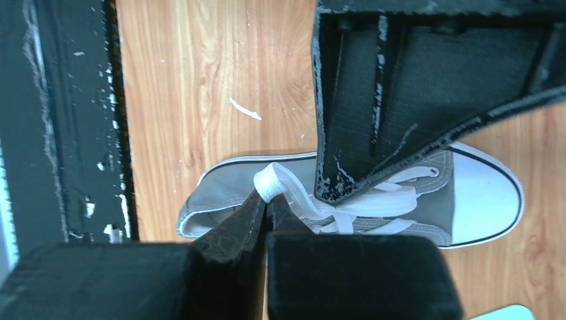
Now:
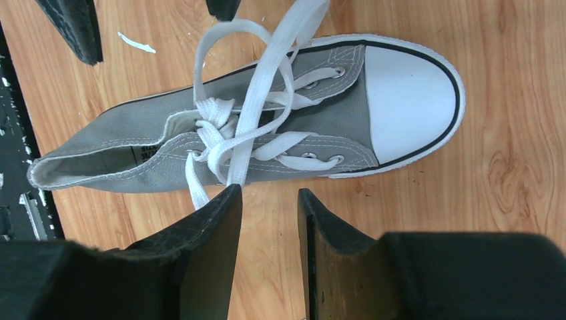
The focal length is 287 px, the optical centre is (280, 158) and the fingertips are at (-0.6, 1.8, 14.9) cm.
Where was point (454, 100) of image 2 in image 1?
[517, 206]
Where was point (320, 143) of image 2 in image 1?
[417, 229]
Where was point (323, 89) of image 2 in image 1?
[423, 185]
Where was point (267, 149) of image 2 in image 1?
[378, 231]
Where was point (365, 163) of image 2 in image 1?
[441, 242]
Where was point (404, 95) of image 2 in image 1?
[481, 197]
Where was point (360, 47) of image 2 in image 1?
[449, 152]
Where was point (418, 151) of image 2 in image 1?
[482, 239]
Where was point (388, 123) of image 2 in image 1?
[466, 216]
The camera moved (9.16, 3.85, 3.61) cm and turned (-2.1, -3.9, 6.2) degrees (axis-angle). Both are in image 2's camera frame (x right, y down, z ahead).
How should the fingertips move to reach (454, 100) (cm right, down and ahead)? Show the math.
Same point in image 1: (517, 206)
Lens distortion: small
Without the rotation = (517, 206) rotated by (2.1, 3.9, -6.2) degrees = (554, 170)
Parallax in x = 554 - 454 = 100 px
Pixels from centre = 554 - 280 = 274 px
Depth = (focal length * move right - pixels from centre * move ahead) / parallax = (287 * 9.16 - 274 * 3.61) / 100 = (2628.92 - 989.14) / 100 = 1639.78 / 100 = 16.4 cm
Right of the camera = (x - centre x) * depth / focal length = (454 - 280) * 16.4 / 287 = 9.9 cm
Down from the camera = (y - centre y) * depth / focal length = (100 - 158) * 16.4 / 287 = -3.3 cm
From the fingertips = (right, down, depth) - fingertips = (9.9, -3.3, 16.4) - (-0.6, 1.8, 14.9) = (10.5, -5.1, 1.5) cm
Is that point where the fingertips would close? no
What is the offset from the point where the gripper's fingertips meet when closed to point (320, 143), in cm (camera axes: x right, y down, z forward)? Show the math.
Same point in image 1: (417, 229)
Lens distortion: small
Without the rotation = (417, 229) rotated by (2.1, 3.9, -6.2) degrees = (447, 204)
Parallax in x = 447 - 320 = 127 px
Pixels from centre = 447 - 280 = 167 px
Depth = (focal length * move right - pixels from centre * move ahead) / parallax = (287 * 9.16 - 167 * 3.61) / 127 = (2628.92 - 602.87) / 127 = 2026.05 / 127 = 16.0 cm
Right of the camera = (x - centre x) * depth / focal length = (320 - 280) * 16.0 / 287 = 2.2 cm
Down from the camera = (y - centre y) * depth / focal length = (143 - 158) * 16.0 / 287 = -0.8 cm
From the fingertips = (right, down, depth) - fingertips = (2.2, -0.8, 16.0) - (-0.6, 1.8, 14.9) = (2.8, -2.6, 1.1) cm
Is that point where the fingertips would close? no
